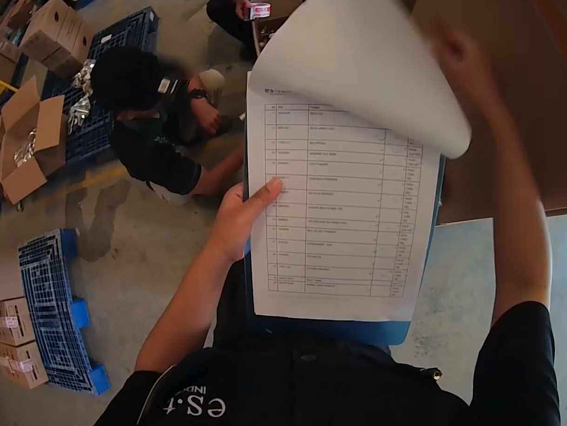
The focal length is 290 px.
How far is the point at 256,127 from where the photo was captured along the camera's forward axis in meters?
0.299

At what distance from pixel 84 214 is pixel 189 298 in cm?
167.1

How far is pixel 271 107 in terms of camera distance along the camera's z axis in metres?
0.290

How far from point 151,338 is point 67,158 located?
1.666 meters

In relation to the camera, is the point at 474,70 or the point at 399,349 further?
the point at 399,349

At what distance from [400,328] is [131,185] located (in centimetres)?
161.1

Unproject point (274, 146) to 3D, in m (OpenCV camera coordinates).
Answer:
(-0.010, -0.071, 0.305)

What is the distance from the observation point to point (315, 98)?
0.253 m

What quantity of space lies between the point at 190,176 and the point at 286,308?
0.705 meters

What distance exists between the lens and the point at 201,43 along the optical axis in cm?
138.2

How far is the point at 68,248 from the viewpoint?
1432 millimetres

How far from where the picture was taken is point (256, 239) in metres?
0.339

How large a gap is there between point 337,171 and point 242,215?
0.367 feet

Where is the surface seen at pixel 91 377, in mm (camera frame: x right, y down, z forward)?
(-1226, 977, 1263)

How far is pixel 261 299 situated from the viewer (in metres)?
0.361

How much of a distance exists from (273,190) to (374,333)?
23.6 centimetres

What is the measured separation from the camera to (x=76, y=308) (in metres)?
1.375

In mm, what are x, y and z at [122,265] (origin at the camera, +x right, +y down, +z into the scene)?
(-958, 288, 1487)

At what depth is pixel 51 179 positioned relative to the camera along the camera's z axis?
1.531 m
